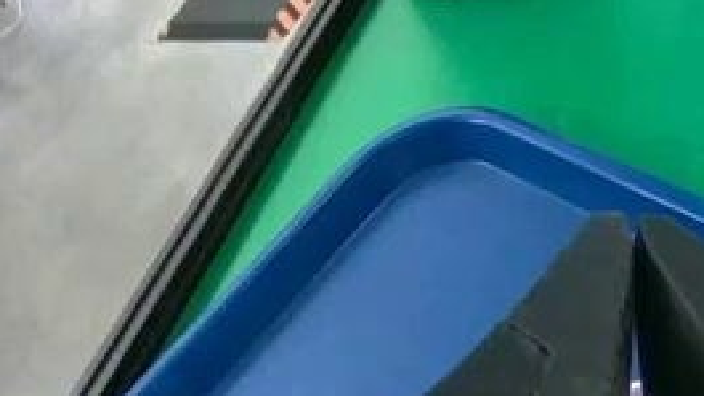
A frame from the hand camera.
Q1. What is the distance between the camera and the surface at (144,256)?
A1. About 218.5 centimetres.

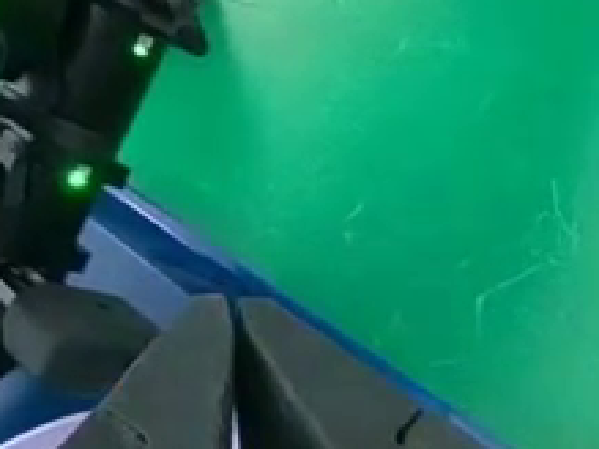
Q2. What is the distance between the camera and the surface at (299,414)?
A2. About 7.7 centimetres.

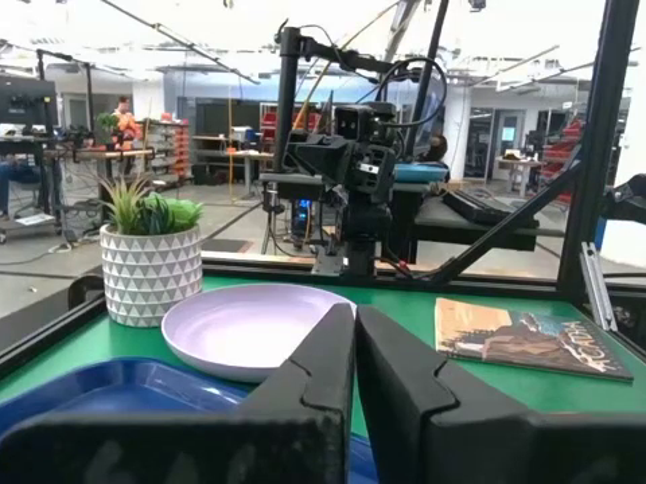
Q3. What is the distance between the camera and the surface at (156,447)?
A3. About 3.5 centimetres.

